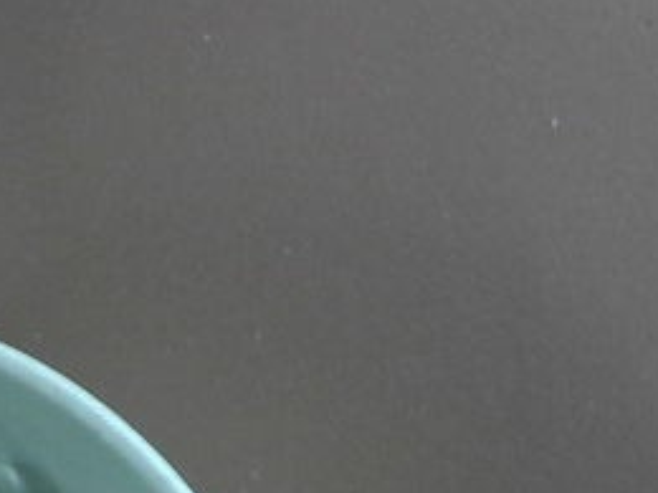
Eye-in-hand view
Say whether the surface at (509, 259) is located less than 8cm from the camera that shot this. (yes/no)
No.
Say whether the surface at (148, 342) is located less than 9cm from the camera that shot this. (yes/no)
No.
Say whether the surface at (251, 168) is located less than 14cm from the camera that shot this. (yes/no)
No.
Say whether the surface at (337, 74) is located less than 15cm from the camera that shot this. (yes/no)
No.
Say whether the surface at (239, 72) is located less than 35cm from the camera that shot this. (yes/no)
Yes.
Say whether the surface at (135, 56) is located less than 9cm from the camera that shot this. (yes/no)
No.
